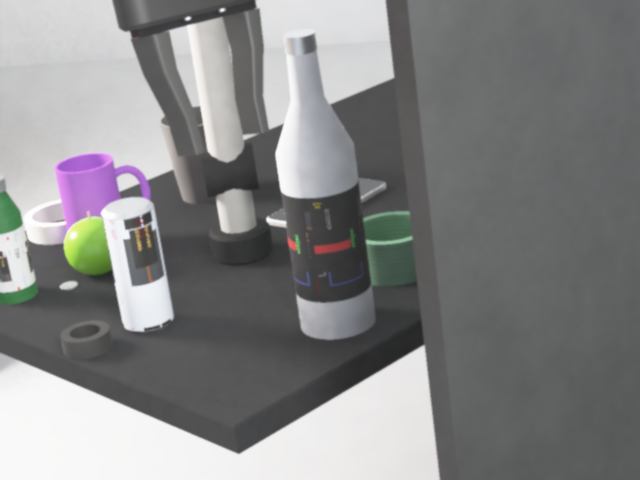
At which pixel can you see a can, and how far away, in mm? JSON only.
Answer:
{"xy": [138, 265], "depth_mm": 1512}

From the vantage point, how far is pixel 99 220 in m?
1.697

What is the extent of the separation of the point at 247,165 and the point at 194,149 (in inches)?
22.02

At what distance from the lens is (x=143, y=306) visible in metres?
1.529

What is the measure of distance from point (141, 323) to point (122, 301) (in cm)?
3.0

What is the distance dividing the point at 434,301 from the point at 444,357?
44 millimetres

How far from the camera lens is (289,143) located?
1.416 m

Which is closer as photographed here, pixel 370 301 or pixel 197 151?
pixel 197 151

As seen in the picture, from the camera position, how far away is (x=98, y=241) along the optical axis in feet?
5.501

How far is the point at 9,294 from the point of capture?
1659mm

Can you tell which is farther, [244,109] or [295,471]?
[295,471]

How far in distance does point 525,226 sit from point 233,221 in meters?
0.610

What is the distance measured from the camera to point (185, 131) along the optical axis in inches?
42.88

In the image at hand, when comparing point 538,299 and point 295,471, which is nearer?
point 538,299

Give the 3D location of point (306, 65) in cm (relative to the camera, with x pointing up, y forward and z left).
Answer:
(16.3, 139.5, 1.3)

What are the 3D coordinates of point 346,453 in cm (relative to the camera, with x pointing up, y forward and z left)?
(-37.0, 259.1, -4.6)

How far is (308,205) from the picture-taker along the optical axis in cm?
142.4

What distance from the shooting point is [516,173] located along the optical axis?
110.1 cm
